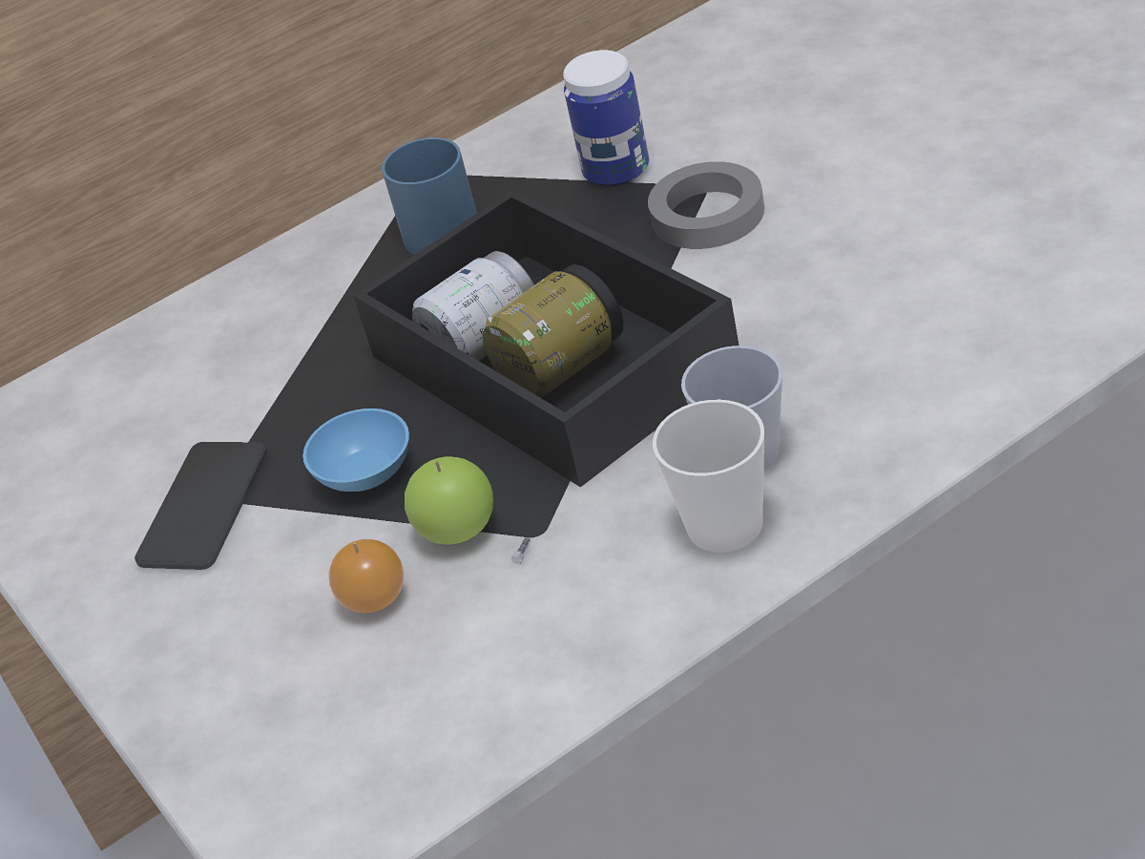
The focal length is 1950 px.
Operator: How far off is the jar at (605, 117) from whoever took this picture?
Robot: 195 centimeters
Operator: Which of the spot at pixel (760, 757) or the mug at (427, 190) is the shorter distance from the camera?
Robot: the mug at (427, 190)
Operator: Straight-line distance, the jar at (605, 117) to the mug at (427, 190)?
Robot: 19 centimeters
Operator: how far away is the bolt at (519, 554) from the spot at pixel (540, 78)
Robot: 96 centimeters
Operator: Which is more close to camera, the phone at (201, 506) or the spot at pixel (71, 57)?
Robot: the phone at (201, 506)
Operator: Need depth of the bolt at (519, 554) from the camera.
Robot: 162 centimeters
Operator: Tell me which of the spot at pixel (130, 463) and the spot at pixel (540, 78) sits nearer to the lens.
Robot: the spot at pixel (130, 463)
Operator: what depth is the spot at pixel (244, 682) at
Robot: 158 centimeters
